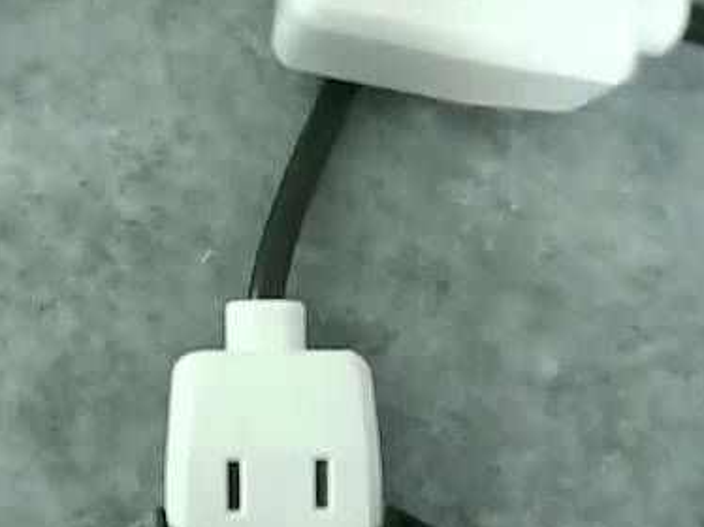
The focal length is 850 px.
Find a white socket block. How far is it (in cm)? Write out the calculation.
Location: (484, 19)
Edge pixels: (275, 22), (686, 22)
Apparent size = 686 - 275 = 411 px
Physical size ~ 6.0 cm
Depth = focal length * physical size / apparent size = 850 * 6.0 / 411 = 12.4 cm
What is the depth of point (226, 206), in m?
0.136
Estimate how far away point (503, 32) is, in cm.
11.8
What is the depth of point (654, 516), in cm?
15.1
